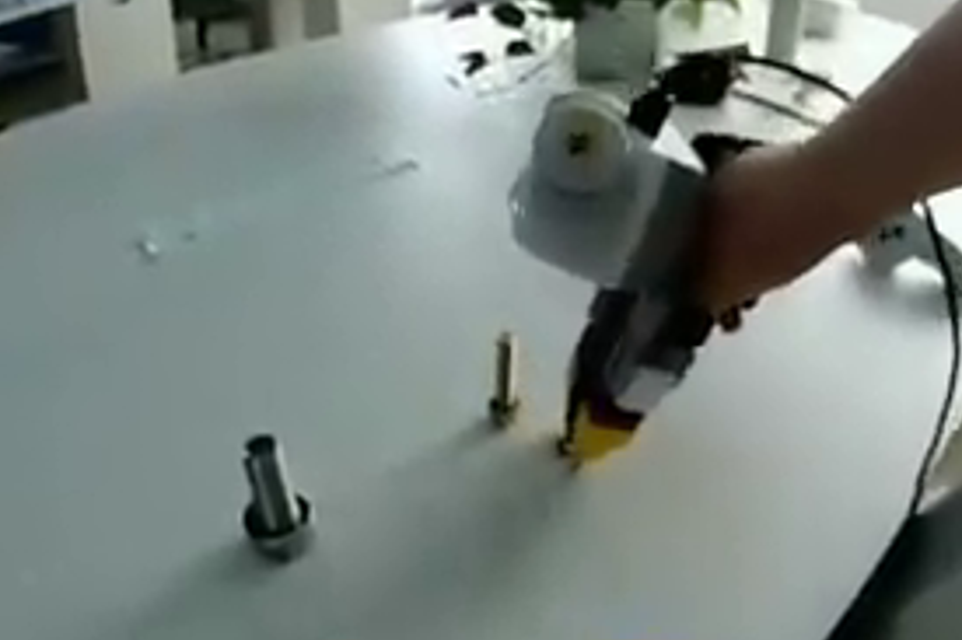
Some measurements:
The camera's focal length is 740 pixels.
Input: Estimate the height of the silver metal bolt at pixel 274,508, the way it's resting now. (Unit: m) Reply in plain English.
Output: The silver metal bolt at pixel 274,508 rises 0.063 meters from the work surface.
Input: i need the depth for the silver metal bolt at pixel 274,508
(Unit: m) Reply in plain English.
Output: The picture puts the silver metal bolt at pixel 274,508 at a depth of 0.330 meters.
